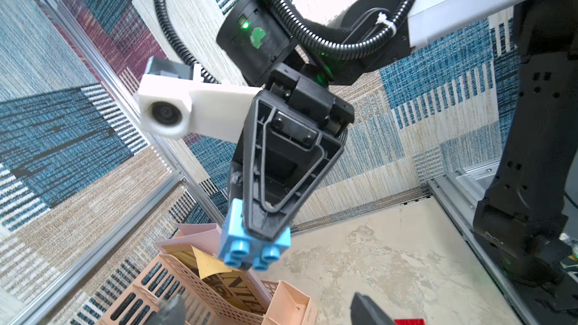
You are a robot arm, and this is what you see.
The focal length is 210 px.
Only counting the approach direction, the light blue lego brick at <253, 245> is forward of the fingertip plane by 2.6 centimetres.
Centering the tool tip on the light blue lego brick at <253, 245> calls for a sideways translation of 1.0 centimetres left.
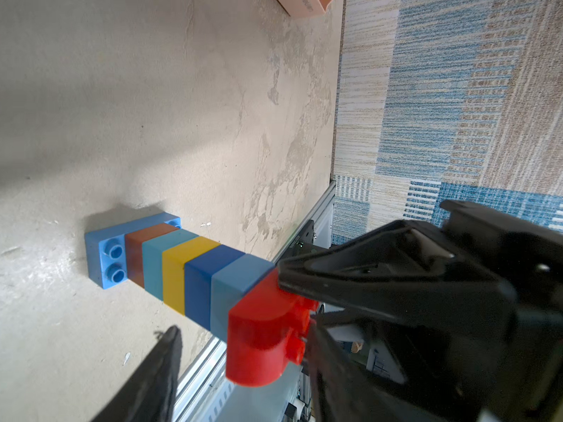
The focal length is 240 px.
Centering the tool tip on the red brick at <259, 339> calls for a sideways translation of 0.4 centimetres right.
